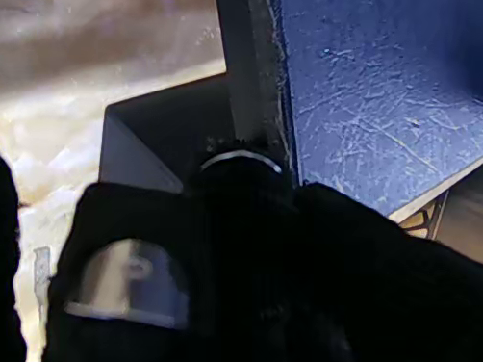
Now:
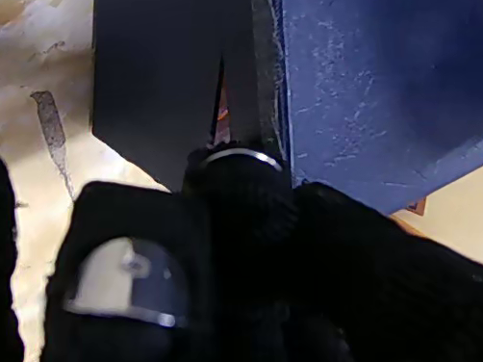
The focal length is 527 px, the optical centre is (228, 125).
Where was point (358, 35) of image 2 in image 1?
moved
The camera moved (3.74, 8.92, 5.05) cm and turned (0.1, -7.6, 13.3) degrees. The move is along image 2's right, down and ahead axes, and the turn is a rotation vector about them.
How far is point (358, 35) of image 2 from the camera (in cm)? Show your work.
Same point in image 1: it moved, so can't triangulate
Estimated depth ≈ 14.5 cm
